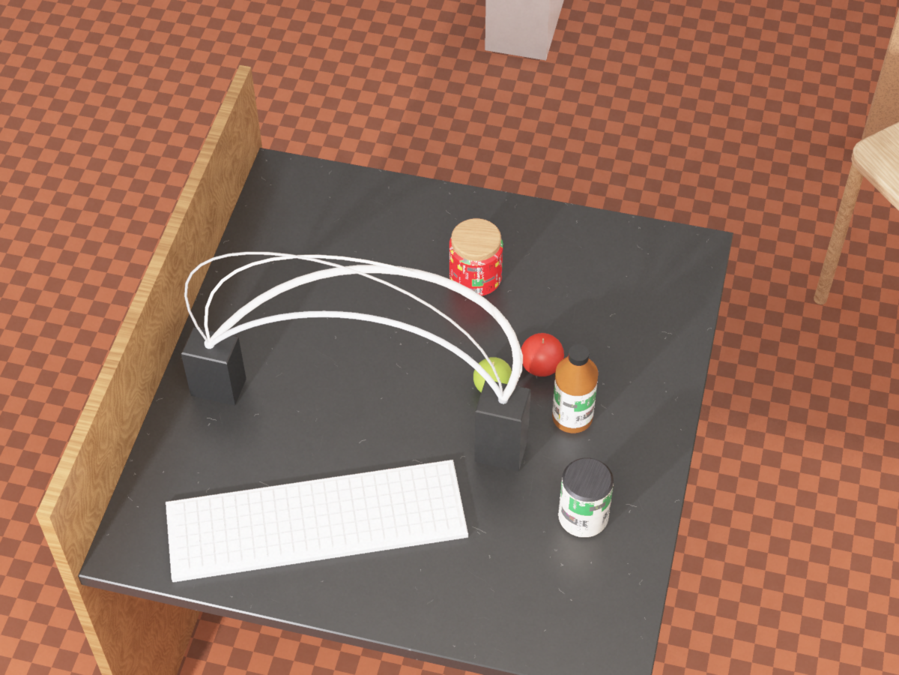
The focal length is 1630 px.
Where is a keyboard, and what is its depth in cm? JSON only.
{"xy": [314, 520], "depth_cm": 240.8}
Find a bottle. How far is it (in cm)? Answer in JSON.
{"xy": [574, 391], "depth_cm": 242.6}
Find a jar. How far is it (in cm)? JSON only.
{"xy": [476, 256], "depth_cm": 259.2}
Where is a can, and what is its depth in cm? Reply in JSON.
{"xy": [585, 497], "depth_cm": 232.1}
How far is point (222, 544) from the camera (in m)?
2.385
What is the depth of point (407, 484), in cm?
244.4
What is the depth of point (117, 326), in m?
3.473
